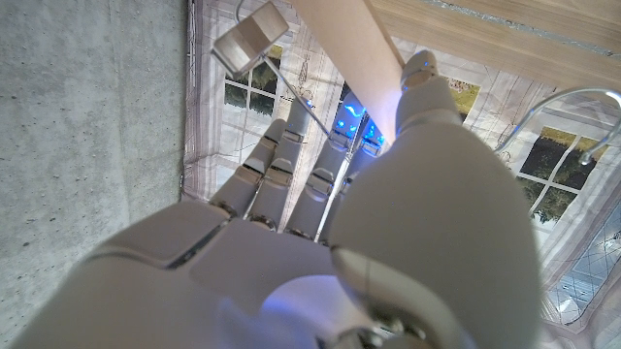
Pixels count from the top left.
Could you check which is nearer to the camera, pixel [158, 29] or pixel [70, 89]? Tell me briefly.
That's pixel [70, 89].
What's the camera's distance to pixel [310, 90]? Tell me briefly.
Depth: 63.0 cm.
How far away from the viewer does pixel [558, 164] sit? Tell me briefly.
58.7 cm, roughly.
